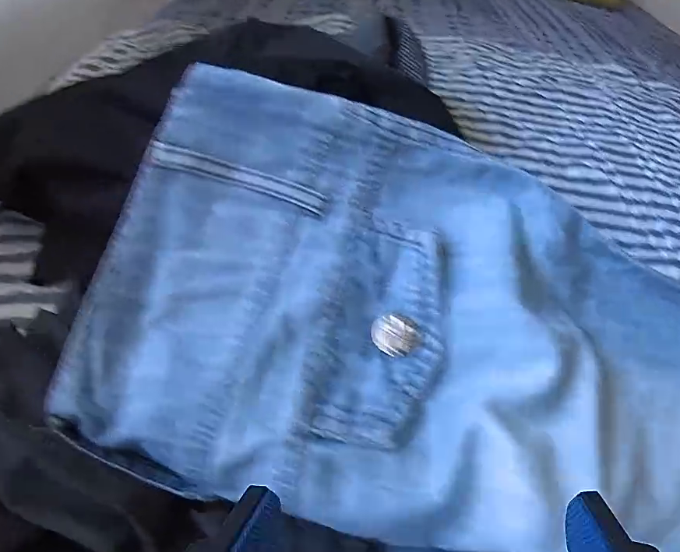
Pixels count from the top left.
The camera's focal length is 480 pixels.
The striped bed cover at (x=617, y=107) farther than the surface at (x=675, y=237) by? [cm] 18.2 centimetres
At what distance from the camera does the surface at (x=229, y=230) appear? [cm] 24.7 centimetres
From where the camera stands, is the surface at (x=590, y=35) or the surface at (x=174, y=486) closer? The surface at (x=174, y=486)
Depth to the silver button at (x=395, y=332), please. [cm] 23.4 centimetres
